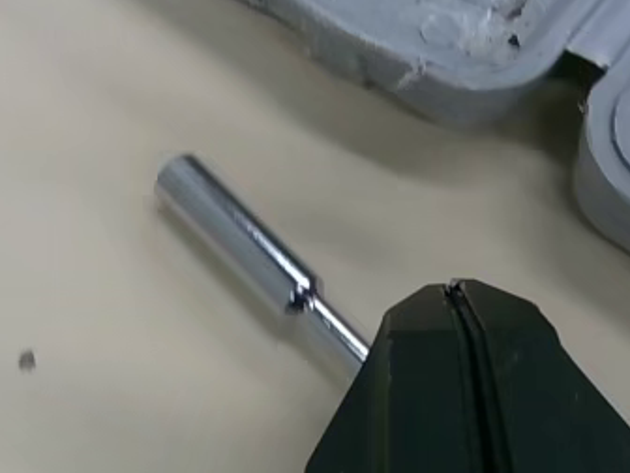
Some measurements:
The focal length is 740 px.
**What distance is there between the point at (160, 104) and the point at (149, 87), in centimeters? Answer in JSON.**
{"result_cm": 0.5}

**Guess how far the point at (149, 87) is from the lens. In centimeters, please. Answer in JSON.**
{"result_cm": 15.5}

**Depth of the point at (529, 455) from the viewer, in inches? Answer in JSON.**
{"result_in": 2.4}

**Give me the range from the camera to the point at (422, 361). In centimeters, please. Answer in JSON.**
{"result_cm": 7.1}

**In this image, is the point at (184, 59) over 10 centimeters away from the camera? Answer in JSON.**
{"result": true}

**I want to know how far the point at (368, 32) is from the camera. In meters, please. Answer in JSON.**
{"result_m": 0.127}

